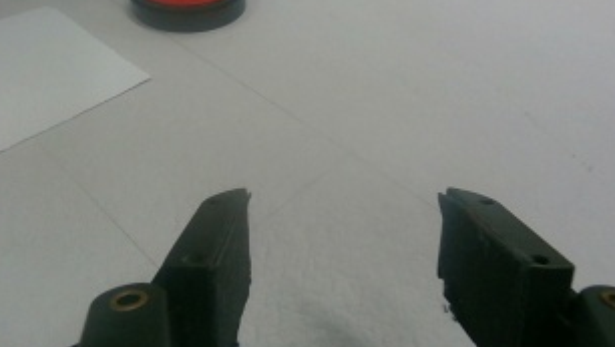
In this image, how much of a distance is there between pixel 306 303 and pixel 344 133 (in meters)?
0.087

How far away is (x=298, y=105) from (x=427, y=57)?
87mm

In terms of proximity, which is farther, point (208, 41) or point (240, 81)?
point (208, 41)

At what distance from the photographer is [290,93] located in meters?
0.220

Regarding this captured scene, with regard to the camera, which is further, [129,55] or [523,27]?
[523,27]

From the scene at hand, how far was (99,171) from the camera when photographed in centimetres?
17.7

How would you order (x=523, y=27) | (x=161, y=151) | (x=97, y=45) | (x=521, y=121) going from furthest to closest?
(x=523, y=27) → (x=97, y=45) → (x=521, y=121) → (x=161, y=151)

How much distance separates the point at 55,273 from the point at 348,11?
0.729ft

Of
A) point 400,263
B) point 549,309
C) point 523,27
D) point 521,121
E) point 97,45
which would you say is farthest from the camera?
point 523,27

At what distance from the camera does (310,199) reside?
0.173 metres

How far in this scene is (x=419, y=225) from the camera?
0.548ft

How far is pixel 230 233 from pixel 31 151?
0.145 m

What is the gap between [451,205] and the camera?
9.2 centimetres

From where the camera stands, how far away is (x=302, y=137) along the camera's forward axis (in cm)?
19.8

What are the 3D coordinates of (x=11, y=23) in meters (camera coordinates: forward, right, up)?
(0.249, -0.167, 0.085)

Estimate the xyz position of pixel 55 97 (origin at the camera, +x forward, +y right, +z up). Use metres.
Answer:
(0.207, -0.119, 0.036)

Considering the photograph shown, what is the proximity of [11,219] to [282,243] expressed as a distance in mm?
100

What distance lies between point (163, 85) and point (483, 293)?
0.606 ft

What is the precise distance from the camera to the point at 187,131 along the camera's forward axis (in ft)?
0.644

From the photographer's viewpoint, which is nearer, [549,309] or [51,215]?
[549,309]

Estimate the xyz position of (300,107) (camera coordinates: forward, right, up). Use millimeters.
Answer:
(213, -3, 32)

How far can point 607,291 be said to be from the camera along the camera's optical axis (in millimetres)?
65

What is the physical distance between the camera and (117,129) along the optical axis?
0.639ft
